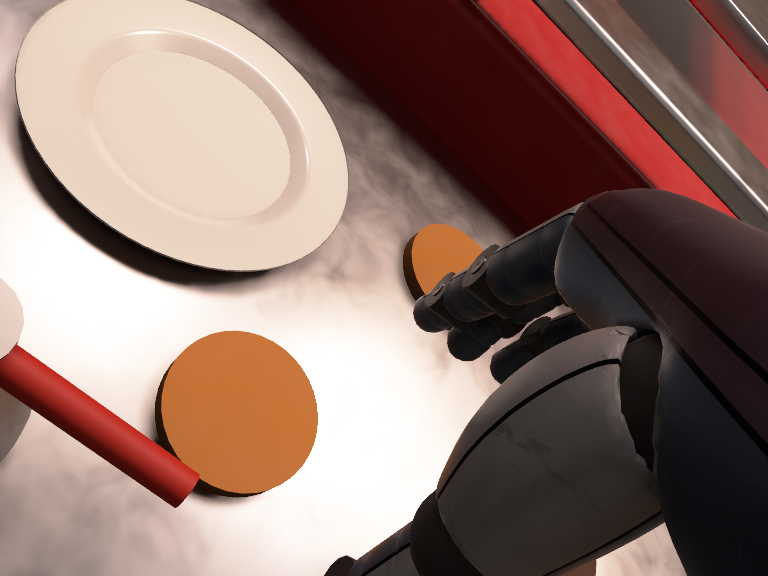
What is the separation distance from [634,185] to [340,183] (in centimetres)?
37.0

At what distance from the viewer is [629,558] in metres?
0.57

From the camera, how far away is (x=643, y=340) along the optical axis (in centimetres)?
7.7

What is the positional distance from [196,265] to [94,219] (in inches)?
2.86

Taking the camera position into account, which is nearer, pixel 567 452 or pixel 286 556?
pixel 567 452

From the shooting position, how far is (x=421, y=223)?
613 millimetres

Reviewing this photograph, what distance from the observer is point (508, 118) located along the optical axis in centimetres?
71.7

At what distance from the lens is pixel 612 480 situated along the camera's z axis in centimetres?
7.2

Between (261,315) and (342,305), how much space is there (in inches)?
2.95

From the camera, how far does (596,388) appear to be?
0.242 feet

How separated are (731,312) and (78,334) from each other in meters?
0.38

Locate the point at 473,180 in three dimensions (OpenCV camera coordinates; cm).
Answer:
(10.0, -12.0, 69.9)

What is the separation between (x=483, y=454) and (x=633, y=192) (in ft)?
0.18

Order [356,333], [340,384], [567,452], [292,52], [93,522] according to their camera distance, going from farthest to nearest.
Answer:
[292,52]
[356,333]
[340,384]
[93,522]
[567,452]

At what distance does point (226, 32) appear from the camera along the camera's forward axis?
546 millimetres

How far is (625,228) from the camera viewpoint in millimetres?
95

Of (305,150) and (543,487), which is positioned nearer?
(543,487)

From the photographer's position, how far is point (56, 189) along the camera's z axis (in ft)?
1.34

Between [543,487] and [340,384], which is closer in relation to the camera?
[543,487]

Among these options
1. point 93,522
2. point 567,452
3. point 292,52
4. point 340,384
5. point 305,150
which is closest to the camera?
point 567,452

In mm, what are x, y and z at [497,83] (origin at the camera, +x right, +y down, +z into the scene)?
(126, -228, 695)

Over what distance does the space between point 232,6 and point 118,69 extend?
165mm

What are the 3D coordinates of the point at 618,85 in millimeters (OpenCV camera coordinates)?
(226, -195, 602)
